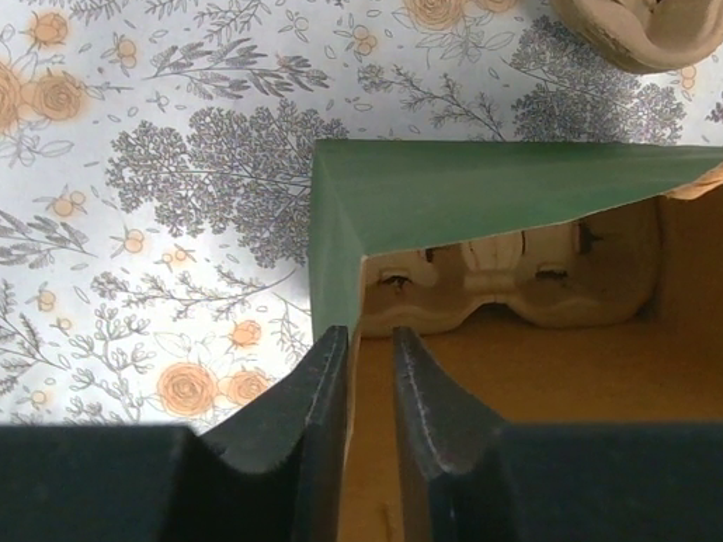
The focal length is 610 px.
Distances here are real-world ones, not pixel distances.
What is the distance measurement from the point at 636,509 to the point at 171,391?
41.7 centimetres

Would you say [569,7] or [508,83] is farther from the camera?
[508,83]

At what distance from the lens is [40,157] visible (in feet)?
1.23

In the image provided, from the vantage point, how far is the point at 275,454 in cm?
7.2

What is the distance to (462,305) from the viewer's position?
36.5cm

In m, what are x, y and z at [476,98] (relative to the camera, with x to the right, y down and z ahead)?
(0.075, -0.112, 0.388)

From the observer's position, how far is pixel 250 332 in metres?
0.41

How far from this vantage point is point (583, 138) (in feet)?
1.31

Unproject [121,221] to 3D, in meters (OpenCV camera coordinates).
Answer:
(-0.153, -0.032, 0.388)

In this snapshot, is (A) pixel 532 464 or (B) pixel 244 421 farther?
(B) pixel 244 421

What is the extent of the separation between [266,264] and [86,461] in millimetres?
371

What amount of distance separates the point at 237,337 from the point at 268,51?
187 mm

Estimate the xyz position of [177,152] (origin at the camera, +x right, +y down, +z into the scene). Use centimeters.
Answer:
(-11.5, -7.5, 38.2)

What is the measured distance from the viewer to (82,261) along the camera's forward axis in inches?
15.45

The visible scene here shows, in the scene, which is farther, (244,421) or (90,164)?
(90,164)

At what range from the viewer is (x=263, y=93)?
0.38m

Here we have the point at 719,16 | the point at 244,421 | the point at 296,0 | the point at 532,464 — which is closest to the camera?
the point at 532,464

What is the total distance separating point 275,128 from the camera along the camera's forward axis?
1.256ft

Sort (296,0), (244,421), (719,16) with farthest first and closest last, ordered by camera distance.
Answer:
(296,0) > (719,16) > (244,421)

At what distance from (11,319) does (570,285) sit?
1.177 ft

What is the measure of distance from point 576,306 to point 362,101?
0.18 meters

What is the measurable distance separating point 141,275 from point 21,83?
13.6 centimetres

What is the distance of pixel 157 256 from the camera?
1.296 ft
